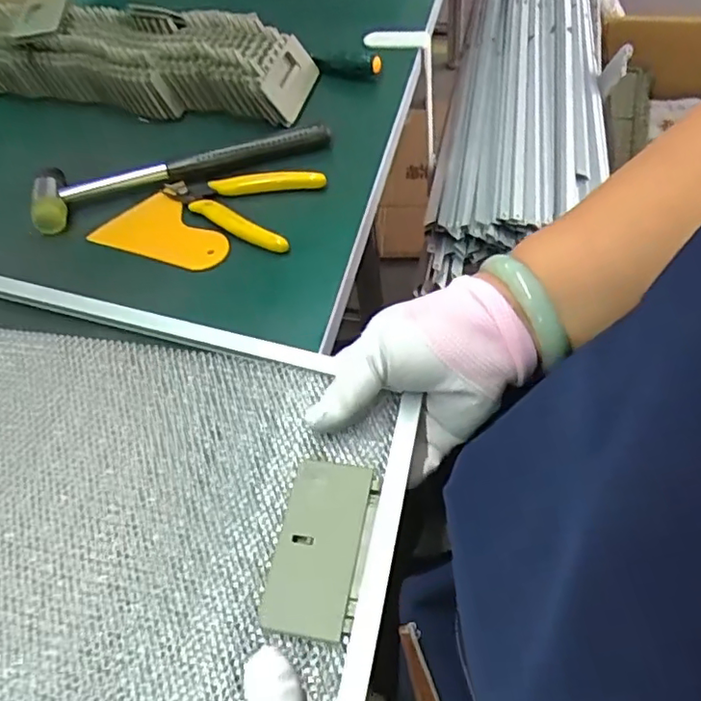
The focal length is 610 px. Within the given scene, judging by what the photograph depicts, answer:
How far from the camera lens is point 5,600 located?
0.978 ft

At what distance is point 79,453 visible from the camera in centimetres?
34.5

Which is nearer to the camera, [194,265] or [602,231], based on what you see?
[602,231]

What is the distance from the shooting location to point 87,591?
0.975 ft

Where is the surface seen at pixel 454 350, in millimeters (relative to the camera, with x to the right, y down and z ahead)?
(54, 0, 313)

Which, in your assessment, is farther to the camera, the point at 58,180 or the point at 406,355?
the point at 58,180

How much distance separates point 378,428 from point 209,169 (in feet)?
0.891

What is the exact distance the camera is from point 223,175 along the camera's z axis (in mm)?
487

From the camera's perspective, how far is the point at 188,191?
18.42 inches

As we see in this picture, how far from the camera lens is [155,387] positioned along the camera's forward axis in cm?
36.7

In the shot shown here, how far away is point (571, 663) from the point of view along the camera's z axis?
0.164 meters

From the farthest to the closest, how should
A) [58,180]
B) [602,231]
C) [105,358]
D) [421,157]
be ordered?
[421,157]
[58,180]
[105,358]
[602,231]

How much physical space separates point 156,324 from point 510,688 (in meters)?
0.292

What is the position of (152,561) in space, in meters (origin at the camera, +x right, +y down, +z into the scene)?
(-0.100, 0.107, 0.305)

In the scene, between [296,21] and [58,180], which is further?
[296,21]

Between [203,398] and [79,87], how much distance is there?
37.5 centimetres

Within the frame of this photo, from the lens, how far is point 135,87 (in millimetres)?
521

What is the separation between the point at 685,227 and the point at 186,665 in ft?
1.029

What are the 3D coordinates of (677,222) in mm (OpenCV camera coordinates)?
(160, -62, 296)

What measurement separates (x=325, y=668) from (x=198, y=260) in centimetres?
28.0

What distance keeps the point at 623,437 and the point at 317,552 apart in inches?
6.38

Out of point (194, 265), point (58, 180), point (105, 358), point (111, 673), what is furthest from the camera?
point (58, 180)

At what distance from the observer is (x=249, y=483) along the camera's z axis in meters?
0.325
